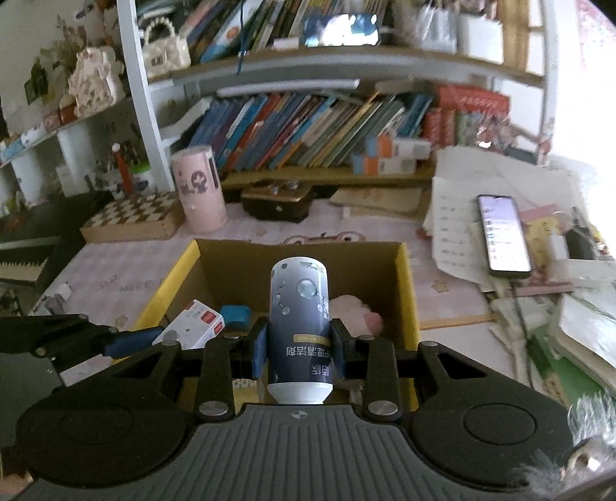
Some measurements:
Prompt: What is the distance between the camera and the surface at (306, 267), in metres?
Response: 0.145 metres

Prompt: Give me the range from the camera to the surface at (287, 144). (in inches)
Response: 25.7 inches

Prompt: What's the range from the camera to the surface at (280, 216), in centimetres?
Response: 55.3 centimetres

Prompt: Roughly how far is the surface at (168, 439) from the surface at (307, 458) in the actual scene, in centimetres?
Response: 2.6 centimetres

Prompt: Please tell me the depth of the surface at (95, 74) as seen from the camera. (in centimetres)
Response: 45.9 centimetres

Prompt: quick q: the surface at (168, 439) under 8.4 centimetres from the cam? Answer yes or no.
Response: yes

